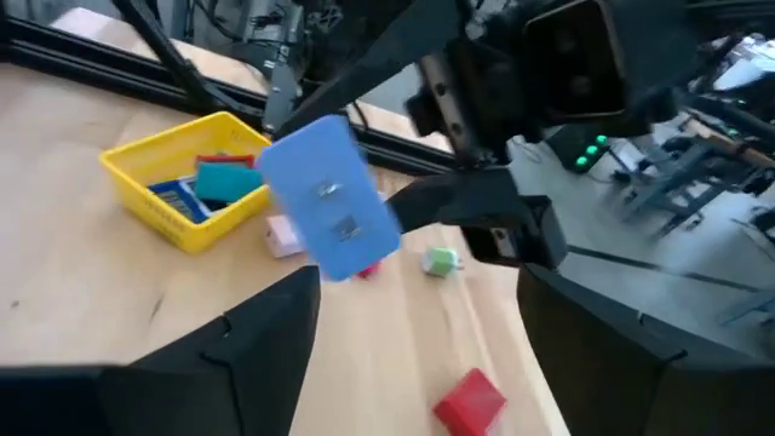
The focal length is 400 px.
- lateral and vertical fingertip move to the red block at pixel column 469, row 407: 6 cm right, 23 cm down
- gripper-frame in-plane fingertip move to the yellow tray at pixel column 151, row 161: 24 cm left, 3 cm down
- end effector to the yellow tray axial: 28 cm
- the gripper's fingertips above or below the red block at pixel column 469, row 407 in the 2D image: above
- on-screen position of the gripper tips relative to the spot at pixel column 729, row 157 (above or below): below
